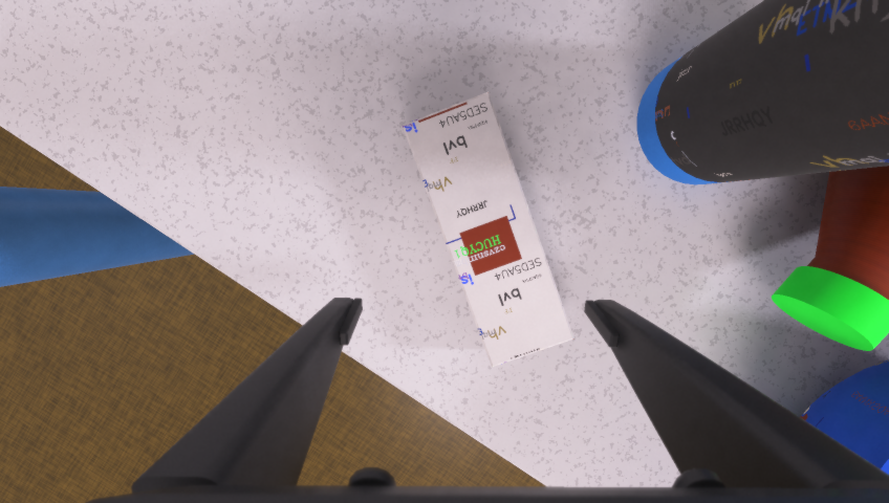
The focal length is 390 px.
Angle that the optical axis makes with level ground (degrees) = 84
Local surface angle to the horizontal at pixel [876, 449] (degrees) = 88
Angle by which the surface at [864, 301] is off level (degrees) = 23
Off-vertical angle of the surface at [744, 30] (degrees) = 0
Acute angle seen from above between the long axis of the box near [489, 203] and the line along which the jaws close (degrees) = 69
